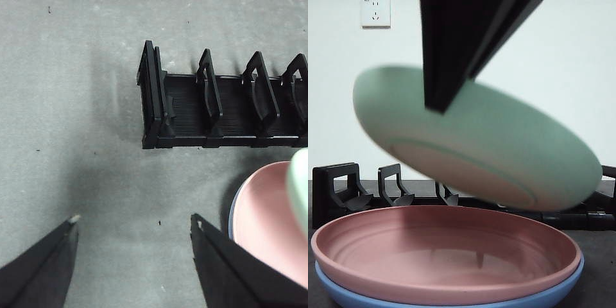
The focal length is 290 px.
### how far left or right do the fingers have to go to be in line with the black dish rack at 233,109
A. right 14cm
B. left 14cm
A

### After going 14cm forward, am I still short of the black dish rack at 233,109?
A. No
B. Yes
B

